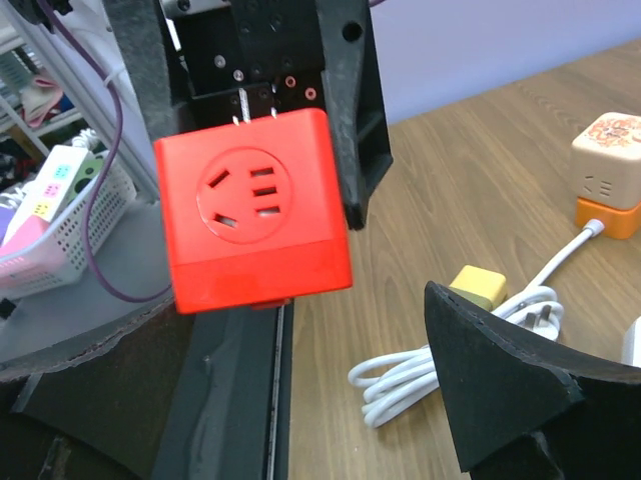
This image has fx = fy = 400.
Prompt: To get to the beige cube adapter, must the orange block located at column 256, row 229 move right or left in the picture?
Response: right

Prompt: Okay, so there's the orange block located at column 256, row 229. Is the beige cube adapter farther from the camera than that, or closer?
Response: farther

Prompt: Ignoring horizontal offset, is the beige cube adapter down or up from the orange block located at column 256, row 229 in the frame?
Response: up

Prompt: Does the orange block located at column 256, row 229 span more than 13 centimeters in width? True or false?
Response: false

